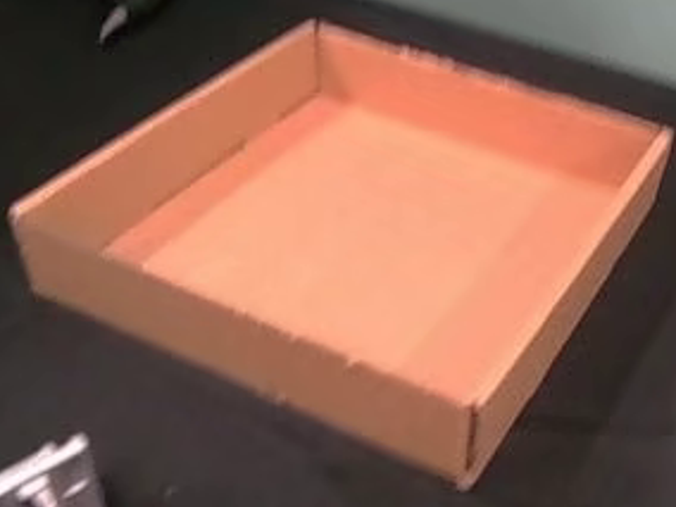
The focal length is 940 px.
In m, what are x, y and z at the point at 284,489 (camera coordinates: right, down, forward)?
(-0.017, 0.078, 0.318)

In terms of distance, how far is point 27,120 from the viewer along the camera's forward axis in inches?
19.87

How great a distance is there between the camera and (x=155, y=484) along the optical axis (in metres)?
0.321

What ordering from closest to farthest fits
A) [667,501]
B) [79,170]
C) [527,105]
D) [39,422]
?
[667,501], [39,422], [79,170], [527,105]

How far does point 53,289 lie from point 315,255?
0.345ft

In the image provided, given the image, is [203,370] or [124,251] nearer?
[203,370]

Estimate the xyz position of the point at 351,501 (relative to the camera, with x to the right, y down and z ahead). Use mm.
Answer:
(5, 82, 313)

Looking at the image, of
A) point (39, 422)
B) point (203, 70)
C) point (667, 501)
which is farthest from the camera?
point (203, 70)

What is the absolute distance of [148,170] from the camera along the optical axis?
0.428 metres

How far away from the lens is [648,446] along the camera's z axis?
0.326 metres

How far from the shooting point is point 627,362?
35.9 centimetres

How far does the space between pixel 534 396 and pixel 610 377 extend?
3.3cm

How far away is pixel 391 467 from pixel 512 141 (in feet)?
0.675

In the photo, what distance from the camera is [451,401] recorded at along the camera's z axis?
0.964 ft

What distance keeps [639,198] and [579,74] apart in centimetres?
16.9

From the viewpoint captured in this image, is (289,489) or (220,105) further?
(220,105)

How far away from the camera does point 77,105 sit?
0.516m

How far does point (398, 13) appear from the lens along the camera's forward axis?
60.8 centimetres

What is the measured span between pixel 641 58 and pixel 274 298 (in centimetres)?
57.1

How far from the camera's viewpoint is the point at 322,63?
0.510 m

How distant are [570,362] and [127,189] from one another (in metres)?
0.203

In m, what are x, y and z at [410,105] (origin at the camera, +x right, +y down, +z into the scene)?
(0.039, -0.077, 0.491)

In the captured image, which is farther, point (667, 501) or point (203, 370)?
point (203, 370)
